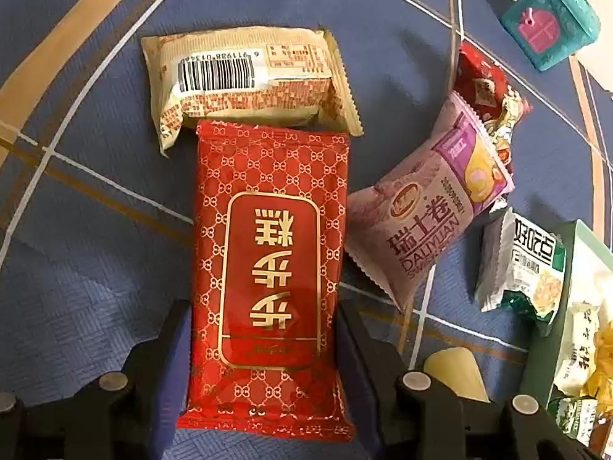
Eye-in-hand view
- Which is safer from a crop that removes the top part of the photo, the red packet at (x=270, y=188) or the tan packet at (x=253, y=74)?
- The red packet.
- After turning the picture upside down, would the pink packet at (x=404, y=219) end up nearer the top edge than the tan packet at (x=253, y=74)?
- Yes.
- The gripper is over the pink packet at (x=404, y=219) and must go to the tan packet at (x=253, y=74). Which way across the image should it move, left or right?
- Left.
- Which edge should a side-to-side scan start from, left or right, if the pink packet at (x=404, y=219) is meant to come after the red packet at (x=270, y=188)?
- Left.
